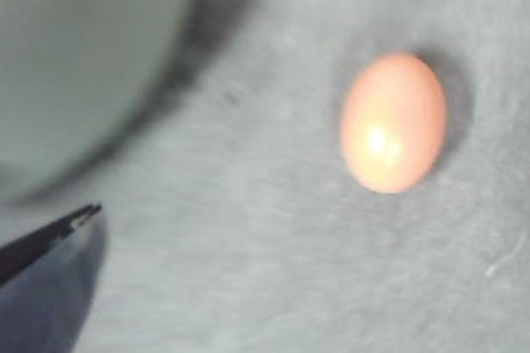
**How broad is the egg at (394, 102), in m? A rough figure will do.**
0.04

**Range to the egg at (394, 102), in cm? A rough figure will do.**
27

